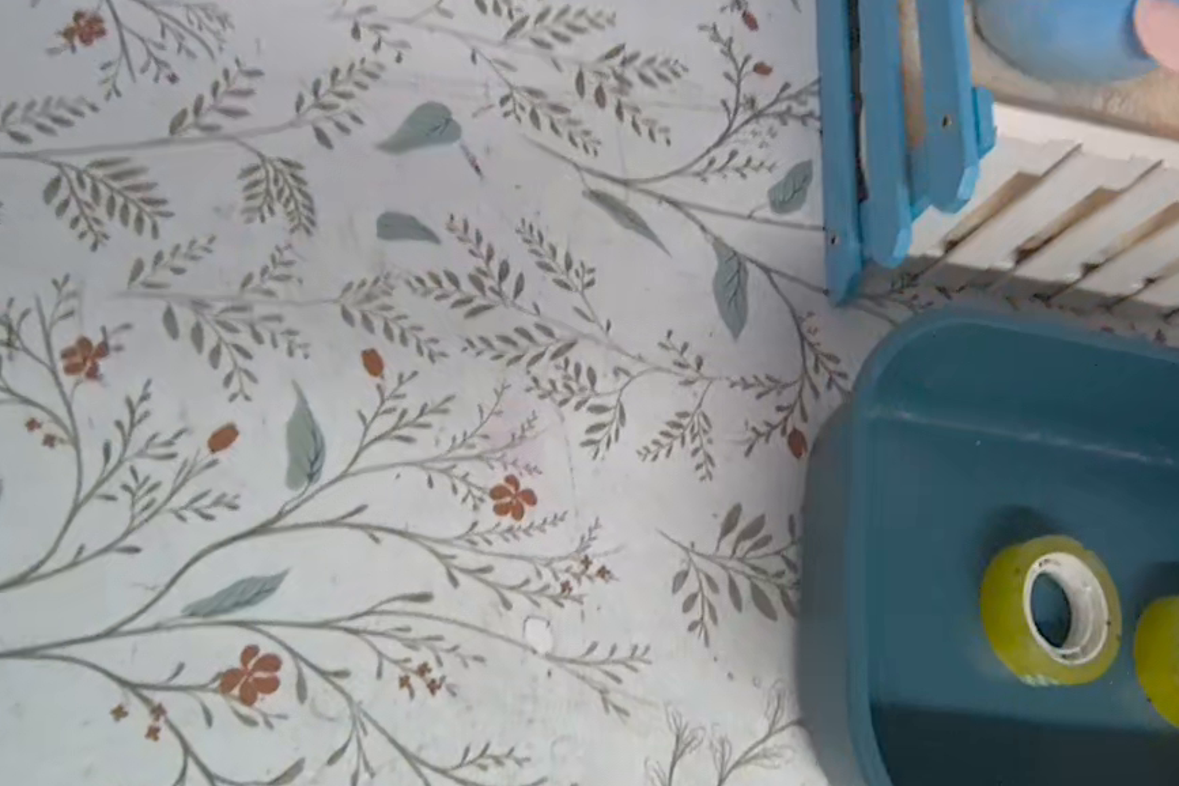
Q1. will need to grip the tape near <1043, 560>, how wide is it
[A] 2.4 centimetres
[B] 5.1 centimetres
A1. [B] 5.1 centimetres

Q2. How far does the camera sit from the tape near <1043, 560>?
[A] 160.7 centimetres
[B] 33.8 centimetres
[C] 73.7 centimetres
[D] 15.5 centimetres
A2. [B] 33.8 centimetres

